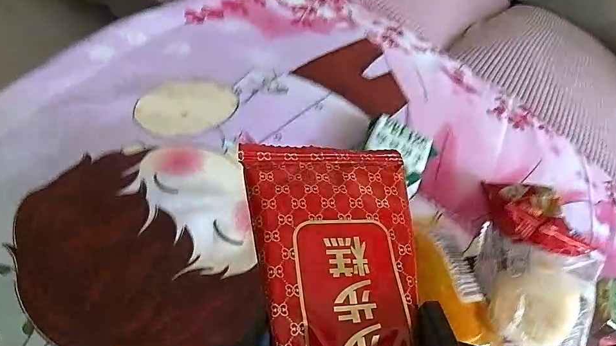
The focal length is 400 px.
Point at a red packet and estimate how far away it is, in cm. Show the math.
Pixel: (331, 219)
Endpoints: (269, 318), (416, 305)
Span in pixels = sqrt((416 - 269)^2 + (318 - 305)^2) = 148 px
Actual span: about 4.3 cm
Distance from the camera = focal length * actual span / span in pixels = 400 * 4.3 / 148 = 11.6 cm
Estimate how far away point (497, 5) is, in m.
0.716
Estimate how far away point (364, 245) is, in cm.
11.9
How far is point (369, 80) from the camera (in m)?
0.309
